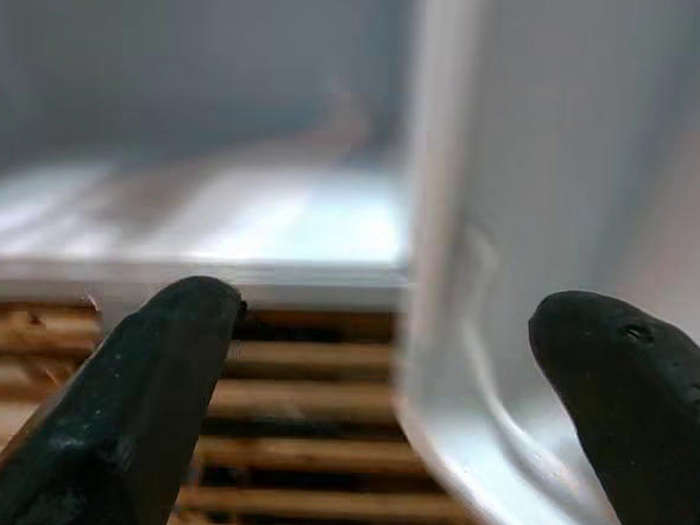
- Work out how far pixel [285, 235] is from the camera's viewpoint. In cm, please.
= 32
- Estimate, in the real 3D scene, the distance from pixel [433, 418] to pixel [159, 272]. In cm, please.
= 21
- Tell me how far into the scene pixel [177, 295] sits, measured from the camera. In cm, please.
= 8
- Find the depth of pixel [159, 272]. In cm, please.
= 30
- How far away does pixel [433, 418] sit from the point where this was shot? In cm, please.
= 15
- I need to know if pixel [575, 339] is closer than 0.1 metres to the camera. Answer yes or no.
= Yes
